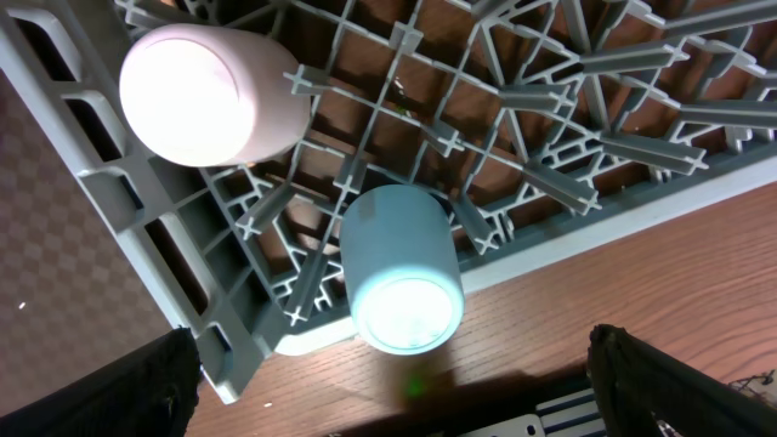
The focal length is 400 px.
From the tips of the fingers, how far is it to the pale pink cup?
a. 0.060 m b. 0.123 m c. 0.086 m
b

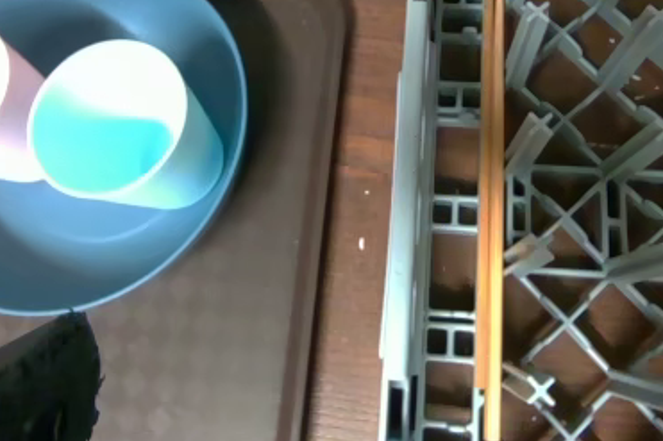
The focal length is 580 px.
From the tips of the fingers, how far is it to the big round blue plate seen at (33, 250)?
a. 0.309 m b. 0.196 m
a

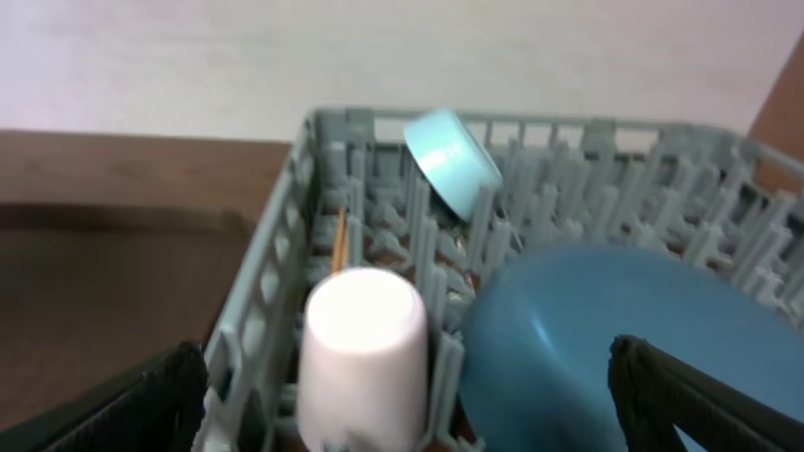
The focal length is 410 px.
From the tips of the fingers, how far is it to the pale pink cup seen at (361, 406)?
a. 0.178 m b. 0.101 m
b

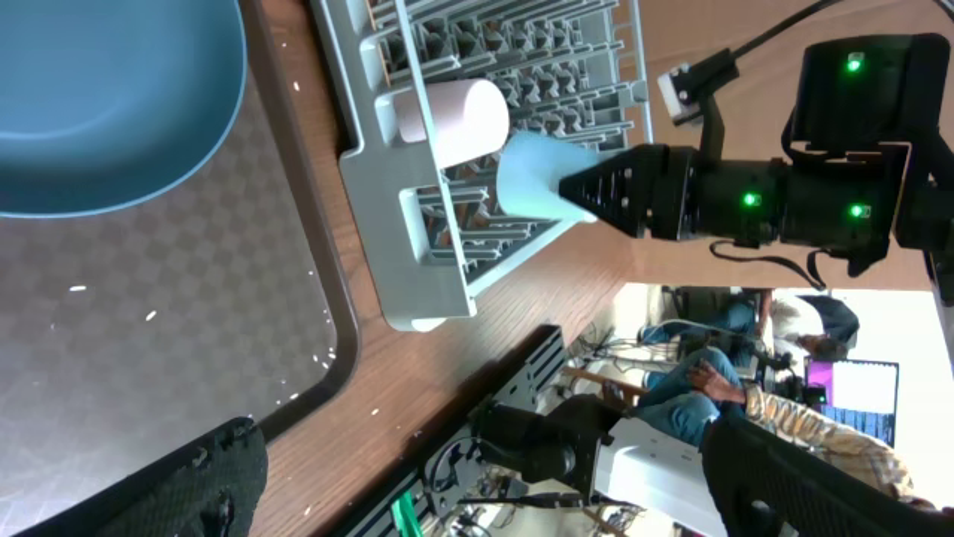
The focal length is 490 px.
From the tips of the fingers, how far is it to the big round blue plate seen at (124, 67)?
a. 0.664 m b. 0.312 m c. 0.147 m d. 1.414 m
b

